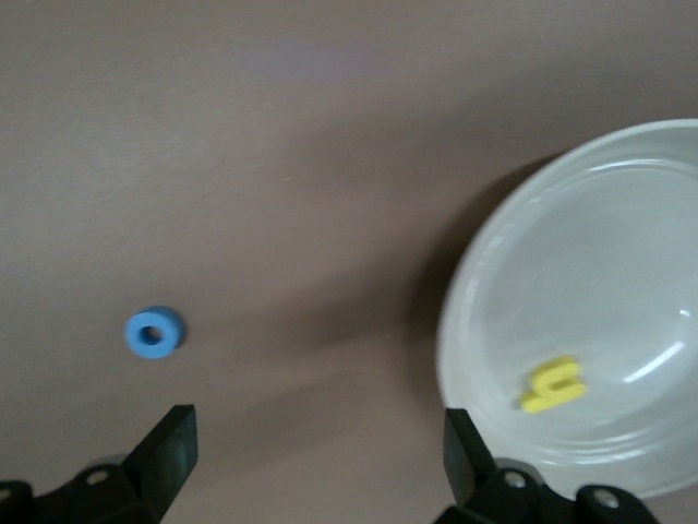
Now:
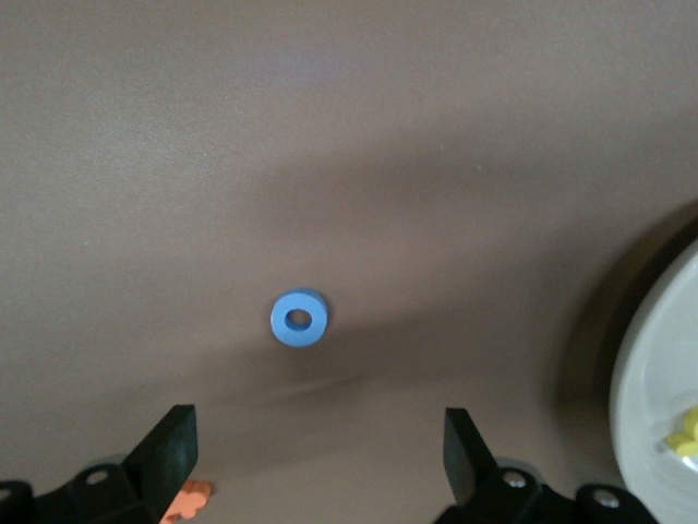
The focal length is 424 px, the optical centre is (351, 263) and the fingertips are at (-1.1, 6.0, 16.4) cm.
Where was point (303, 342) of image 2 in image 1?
[160, 354]
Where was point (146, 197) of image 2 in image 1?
out of view
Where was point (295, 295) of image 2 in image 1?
[142, 314]
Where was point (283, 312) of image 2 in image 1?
[135, 331]
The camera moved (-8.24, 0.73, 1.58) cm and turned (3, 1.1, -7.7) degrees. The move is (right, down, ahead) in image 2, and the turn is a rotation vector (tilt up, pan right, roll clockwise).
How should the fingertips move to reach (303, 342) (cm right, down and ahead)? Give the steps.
In image 1: (160, 354)
Lens distortion: small
Corrected for the turn = (160, 354) rotated by (-3, -1.1, 7.7) degrees = (136, 351)
Shift in x = 136 - 303 = -167 px
Pixels from centre = 136 - 351 = -215 px
Depth = (focal length × move right - pixels from centre × move ahead) / shift = (424 × (-8.24) - (-215) × 1.58) / (-167) = (-3493.76 - (-339.7)) / (-167) = -3154.06 / (-167) = 18.9 cm
Right of the camera = (x - centre x) × depth / focal length = (303 - 351) × 18.9 / 424 = -2.1 cm
Down from the camera = (y - centre y) × depth / focal length = (342 - 263) × 18.9 / 424 = 3.5 cm
From the fingertips = (right, down, depth) - fingertips = (-2.1, 3.5, 18.9) - (-1.1, 6.0, 16.4) = (-1.0, -2.5, 2.5) cm
Between the fingers? no
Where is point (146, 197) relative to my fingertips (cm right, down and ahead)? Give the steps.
In image 1: out of view, so can't triangulate
Estimated depth ≈ 17.7 cm
Right of the camera = (x - centre x) × depth / focal length = (146 - 351) × 17.7 / 424 = -8.6 cm
Down from the camera = (y - centre y) × depth / focal length = (197 - 263) × 17.7 / 424 = -2.8 cm
From the fingertips = (right, down, depth) - fingertips = (-8.6, -2.8, 17.7) - (-1.1, 6.0, 16.4) = (-7.5, -8.8, 1.3) cm
Between the fingers? no
